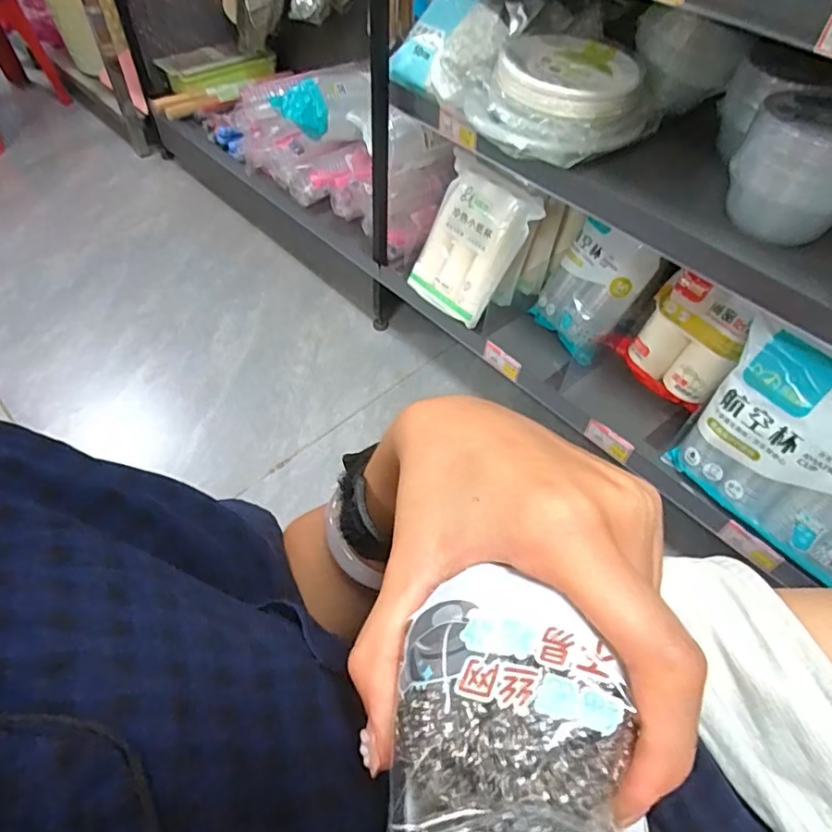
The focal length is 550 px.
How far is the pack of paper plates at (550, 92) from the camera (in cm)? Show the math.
Opposite edges: (464, 113), (659, 113)
Real size ≈ 25.0 cm
Size in the image = 659 - 464 = 195 px
Distance from the camera = focal length * real size / size in the image = 550 * 25.0 / 195 = 70.5 cm
